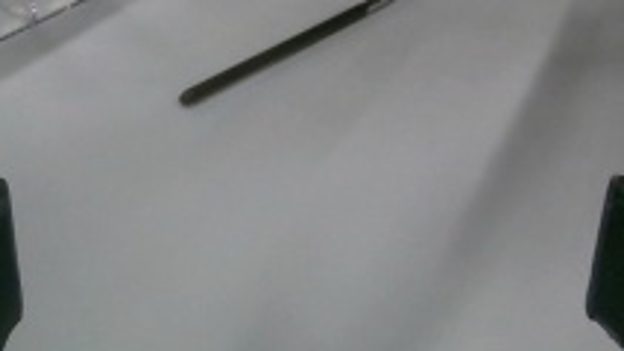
camera range to the point at (x=367, y=334) (cm): 18.6
the point at (x=566, y=194) depth (from camera) (cm): 24.3
the point at (x=106, y=191) depth from viewpoint (cm): 20.6
farther target (the point at (x=443, y=68), the point at (x=379, y=159)): point at (x=443, y=68)
the point at (x=235, y=247) camera range (cm): 19.9
the point at (x=265, y=270) distance from viewpoint (cm): 19.5
